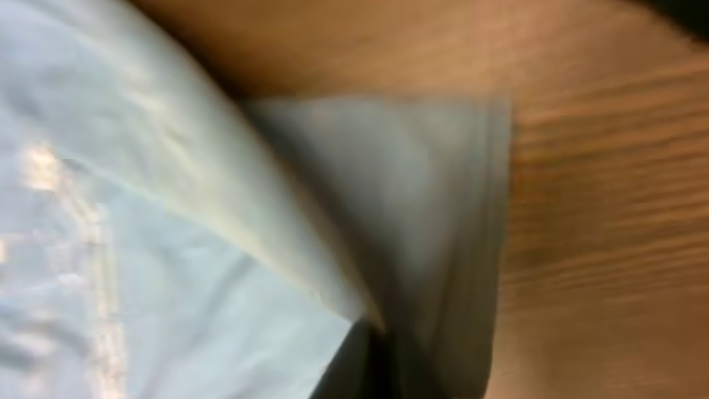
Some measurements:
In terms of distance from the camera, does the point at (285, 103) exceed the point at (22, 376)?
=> no
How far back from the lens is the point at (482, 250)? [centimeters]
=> 23.9 centimeters
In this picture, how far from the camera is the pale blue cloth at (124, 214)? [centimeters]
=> 28.8 centimeters
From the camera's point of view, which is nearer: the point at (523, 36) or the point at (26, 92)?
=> the point at (523, 36)
